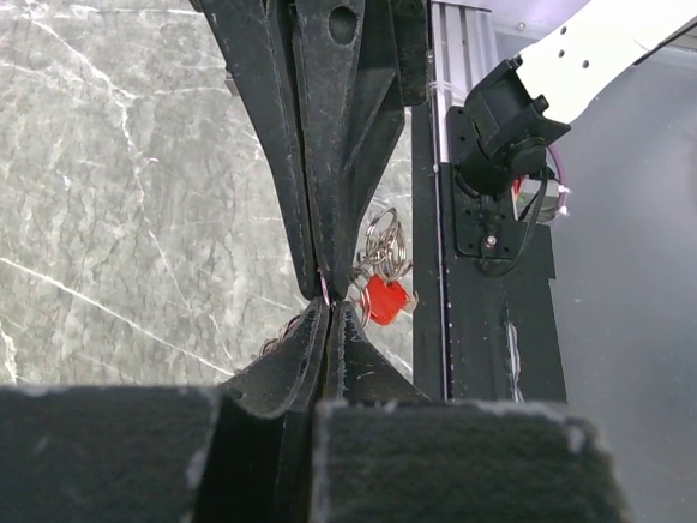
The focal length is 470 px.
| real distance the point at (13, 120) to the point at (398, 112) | 490 mm |
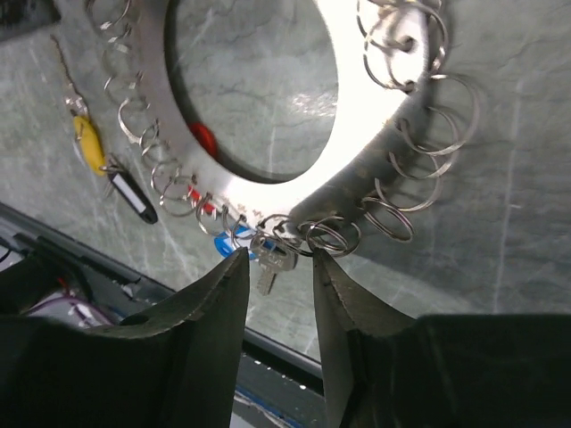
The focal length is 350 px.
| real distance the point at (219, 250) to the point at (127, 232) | 123 mm |
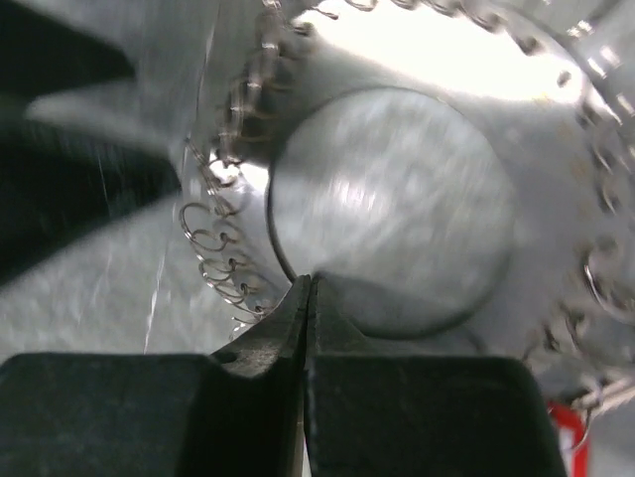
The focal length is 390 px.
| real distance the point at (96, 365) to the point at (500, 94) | 112 mm |
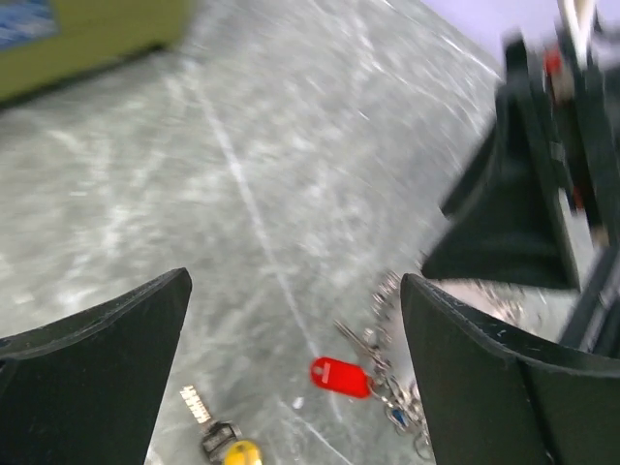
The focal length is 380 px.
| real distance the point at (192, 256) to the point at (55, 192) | 115 mm |
